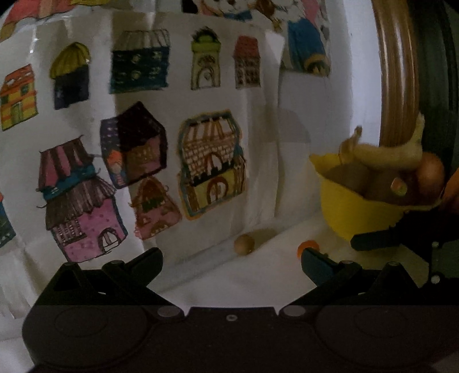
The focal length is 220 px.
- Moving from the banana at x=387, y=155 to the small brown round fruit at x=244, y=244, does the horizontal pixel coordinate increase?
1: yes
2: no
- 2
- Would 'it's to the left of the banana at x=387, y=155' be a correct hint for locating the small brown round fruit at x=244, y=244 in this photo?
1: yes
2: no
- 1
